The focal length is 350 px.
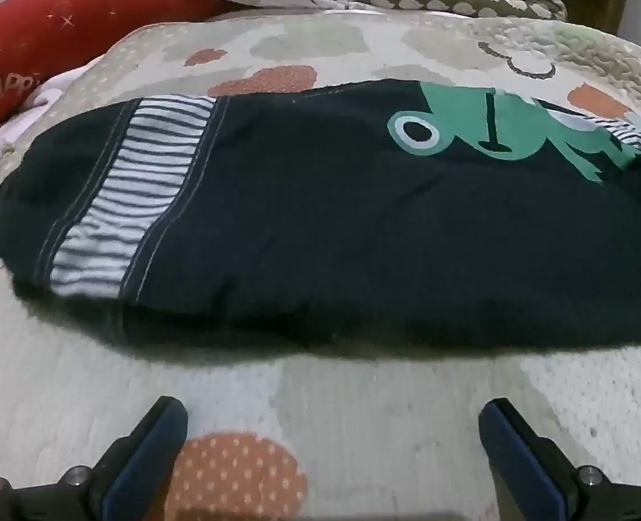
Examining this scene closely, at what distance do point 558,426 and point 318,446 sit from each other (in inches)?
3.25

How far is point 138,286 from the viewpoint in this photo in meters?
0.097

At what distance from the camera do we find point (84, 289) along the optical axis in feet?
0.319

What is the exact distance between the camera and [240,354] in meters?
0.110

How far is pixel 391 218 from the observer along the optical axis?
0.123m

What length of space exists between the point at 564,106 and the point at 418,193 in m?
0.257

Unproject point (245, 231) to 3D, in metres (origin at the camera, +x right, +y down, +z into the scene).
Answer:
(-0.025, -0.010, 0.116)

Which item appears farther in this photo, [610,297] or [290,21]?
[290,21]

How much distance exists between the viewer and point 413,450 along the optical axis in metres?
0.089

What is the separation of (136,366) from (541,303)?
0.477ft

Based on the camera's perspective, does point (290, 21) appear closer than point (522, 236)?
No

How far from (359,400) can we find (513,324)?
5.7 centimetres

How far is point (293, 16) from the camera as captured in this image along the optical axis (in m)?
0.444

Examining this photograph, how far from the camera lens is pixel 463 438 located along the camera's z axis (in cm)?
9.0

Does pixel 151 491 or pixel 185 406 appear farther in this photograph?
pixel 185 406

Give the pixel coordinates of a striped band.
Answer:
[139, 190]

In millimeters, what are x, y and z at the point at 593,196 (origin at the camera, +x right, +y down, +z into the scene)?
(147, -40, 145)

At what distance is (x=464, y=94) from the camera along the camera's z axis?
0.180 metres
